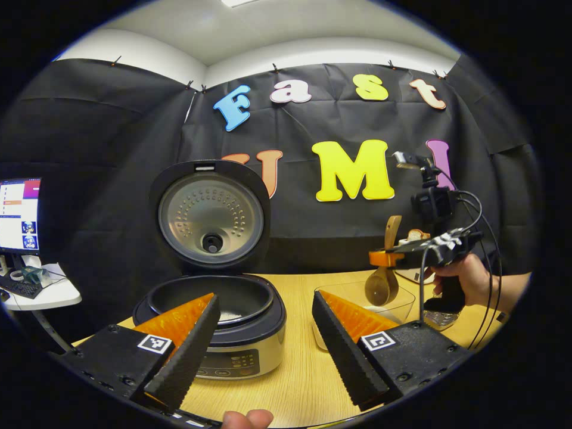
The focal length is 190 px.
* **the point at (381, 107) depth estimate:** 66 centimetres
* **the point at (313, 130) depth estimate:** 75 centimetres
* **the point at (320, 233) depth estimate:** 74 centimetres
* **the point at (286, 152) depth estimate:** 79 centimetres
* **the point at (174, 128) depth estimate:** 83 centimetres
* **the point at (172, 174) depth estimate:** 24 centimetres
